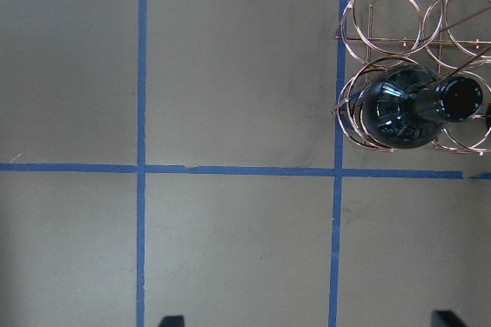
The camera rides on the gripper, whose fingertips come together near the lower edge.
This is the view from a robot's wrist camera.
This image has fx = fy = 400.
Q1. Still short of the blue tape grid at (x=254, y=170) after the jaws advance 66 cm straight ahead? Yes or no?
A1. no

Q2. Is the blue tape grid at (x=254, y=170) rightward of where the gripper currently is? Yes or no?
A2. no

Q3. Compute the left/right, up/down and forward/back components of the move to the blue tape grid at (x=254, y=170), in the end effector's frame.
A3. 3.9 cm left / 3.1 cm up / 34.5 cm forward

